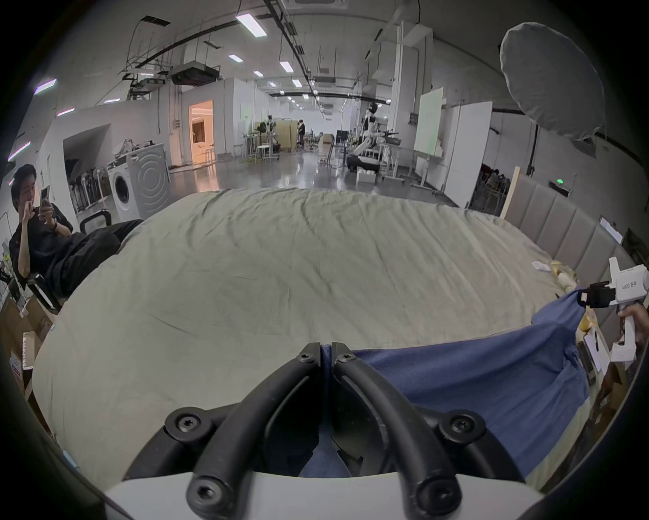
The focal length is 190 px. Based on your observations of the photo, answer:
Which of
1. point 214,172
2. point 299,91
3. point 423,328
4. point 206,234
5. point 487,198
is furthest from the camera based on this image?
point 299,91

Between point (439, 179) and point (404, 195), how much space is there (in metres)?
1.137

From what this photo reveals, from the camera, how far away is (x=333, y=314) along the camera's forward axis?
11.88 inches

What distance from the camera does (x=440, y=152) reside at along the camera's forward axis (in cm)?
278.2

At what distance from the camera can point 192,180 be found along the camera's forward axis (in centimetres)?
347.6

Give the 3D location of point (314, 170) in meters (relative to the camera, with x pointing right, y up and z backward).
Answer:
(-0.220, 2.013, -3.973)

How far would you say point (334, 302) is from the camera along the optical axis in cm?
32.3

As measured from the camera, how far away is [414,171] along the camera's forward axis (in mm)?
4669

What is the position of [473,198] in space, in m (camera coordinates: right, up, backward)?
(2.131, 0.900, -2.140)

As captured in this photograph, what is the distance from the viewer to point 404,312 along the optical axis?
1.025ft

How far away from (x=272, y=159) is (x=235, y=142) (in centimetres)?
184.1

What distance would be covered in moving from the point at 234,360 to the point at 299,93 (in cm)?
809.5

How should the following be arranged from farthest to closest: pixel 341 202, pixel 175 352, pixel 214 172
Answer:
pixel 214 172, pixel 341 202, pixel 175 352

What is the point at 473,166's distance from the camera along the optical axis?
6.584 feet

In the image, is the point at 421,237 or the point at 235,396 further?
the point at 421,237

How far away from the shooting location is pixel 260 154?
488.3 centimetres

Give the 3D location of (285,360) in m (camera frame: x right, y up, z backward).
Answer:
(-0.053, -0.133, -0.232)

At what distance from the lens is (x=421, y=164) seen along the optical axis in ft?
13.306

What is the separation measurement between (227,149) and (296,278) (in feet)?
23.135

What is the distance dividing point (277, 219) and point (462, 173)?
313.7 cm

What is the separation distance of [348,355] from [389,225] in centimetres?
56.7

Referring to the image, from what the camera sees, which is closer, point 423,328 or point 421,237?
point 423,328
